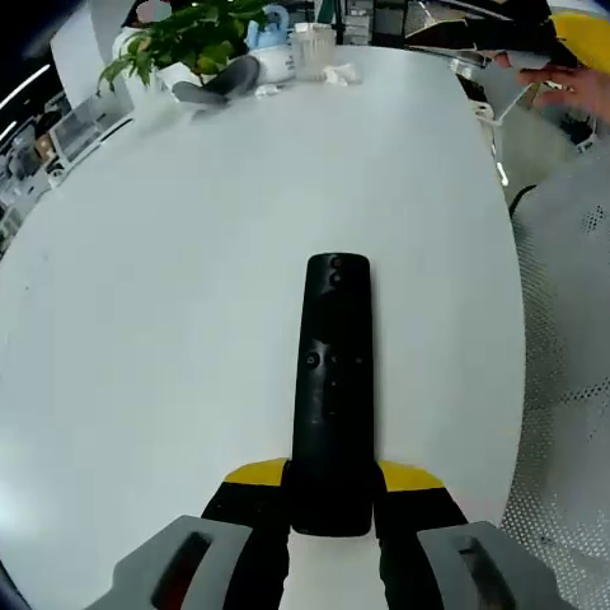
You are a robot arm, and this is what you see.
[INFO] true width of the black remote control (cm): 3.4
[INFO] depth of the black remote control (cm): 10.0
